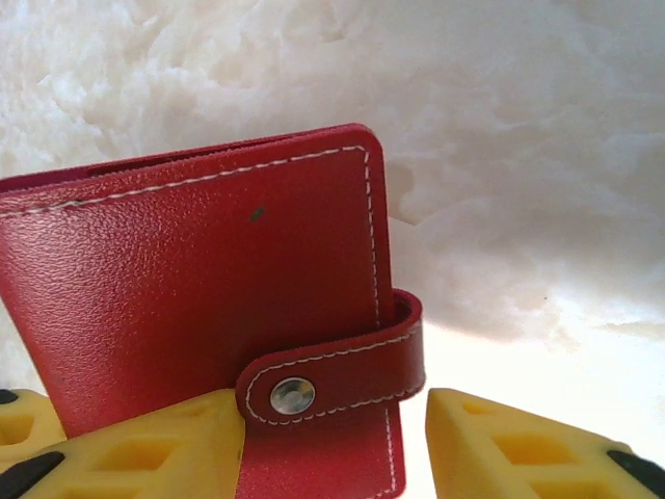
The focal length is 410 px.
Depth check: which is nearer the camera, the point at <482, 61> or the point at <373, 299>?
The point at <373, 299> is the nearer one.

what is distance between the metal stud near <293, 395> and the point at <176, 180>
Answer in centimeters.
I'd say 4.8 cm.

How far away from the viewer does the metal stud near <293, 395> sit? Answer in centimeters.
Somewhere near 8.4 cm.

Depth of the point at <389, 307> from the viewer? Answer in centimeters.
Estimated at 9.0 cm.

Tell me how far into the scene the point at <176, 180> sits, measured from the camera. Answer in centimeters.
It's about 7.1 cm away.

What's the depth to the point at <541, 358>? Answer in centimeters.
15.6 cm.

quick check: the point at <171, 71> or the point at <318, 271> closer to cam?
The closer one is the point at <318, 271>.

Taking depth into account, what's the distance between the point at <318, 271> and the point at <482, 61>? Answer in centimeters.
About 12.8 cm, straight-line.

